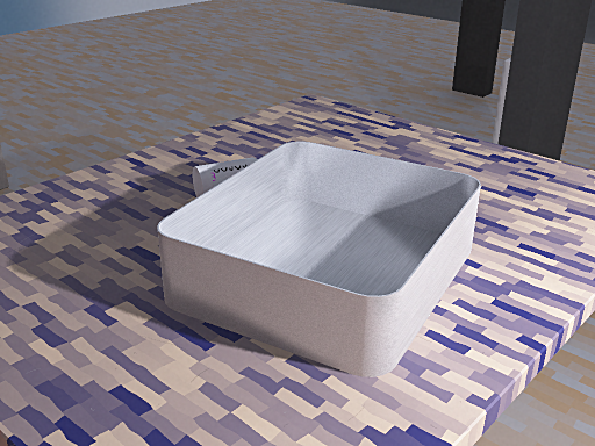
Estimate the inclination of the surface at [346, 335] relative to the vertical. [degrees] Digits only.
0

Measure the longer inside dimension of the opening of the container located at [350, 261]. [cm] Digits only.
30.1

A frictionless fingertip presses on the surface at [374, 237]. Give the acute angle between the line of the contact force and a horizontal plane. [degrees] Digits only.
90

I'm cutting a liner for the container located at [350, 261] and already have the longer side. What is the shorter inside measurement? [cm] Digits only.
26.3

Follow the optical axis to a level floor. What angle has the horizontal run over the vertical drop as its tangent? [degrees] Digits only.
62

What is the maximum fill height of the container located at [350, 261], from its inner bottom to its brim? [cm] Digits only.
8.7

